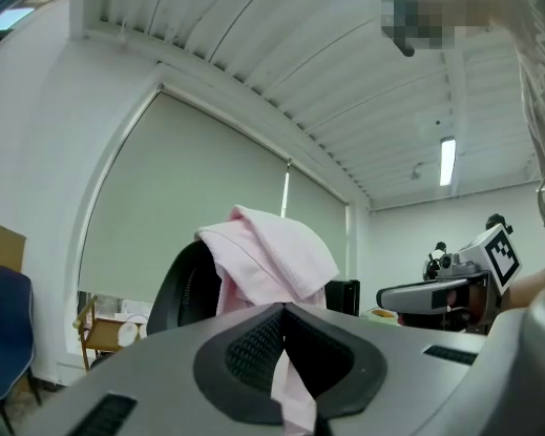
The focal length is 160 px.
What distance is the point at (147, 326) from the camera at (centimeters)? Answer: about 16.7 centimeters
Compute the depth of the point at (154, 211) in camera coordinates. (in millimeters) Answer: about 1089 millimeters
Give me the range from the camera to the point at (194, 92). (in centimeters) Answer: about 127.2 centimeters
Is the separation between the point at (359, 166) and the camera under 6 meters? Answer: yes
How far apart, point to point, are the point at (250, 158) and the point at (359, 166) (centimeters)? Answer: about 192.4 centimeters
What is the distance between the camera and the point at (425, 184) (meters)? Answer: about 2.404 meters
